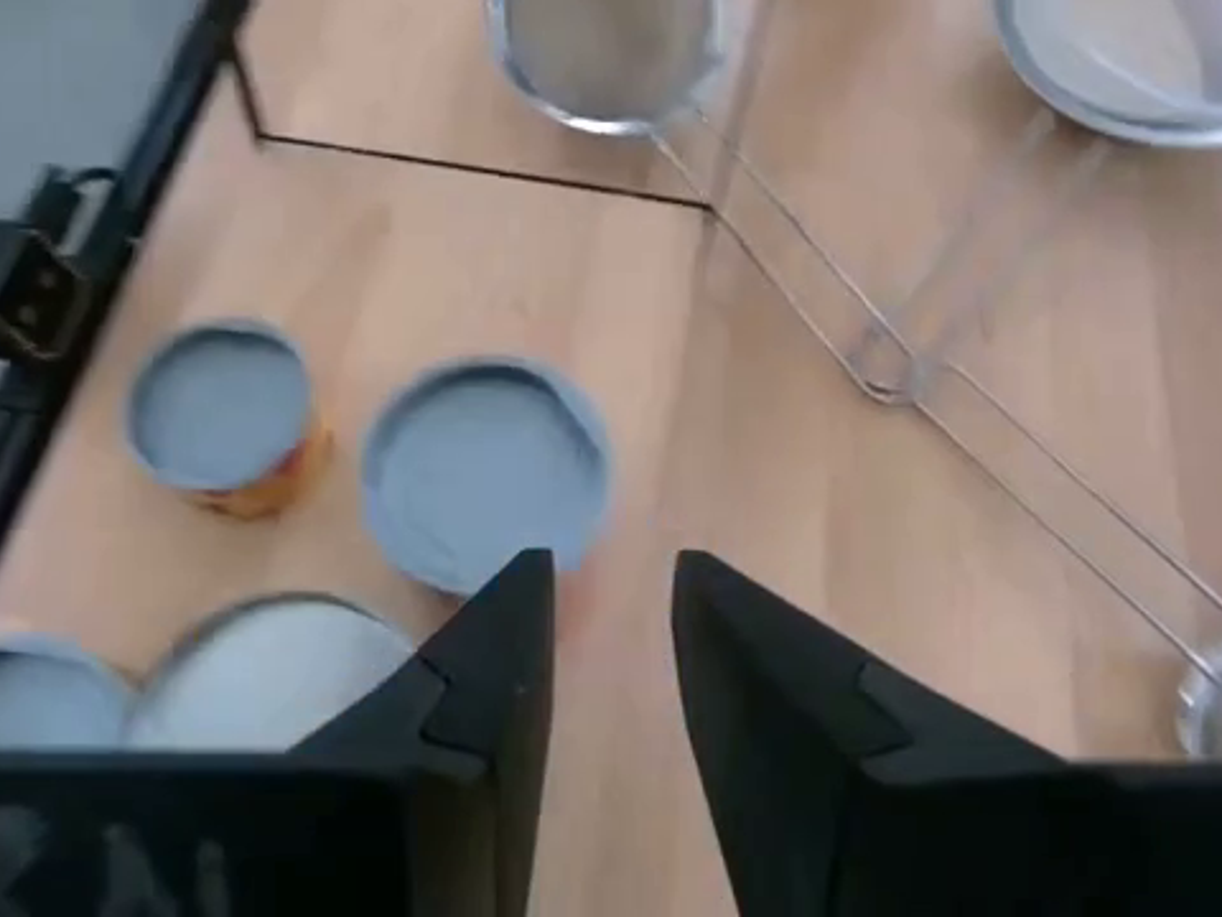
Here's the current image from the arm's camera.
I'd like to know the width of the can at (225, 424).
60 mm

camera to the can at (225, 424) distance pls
277 mm

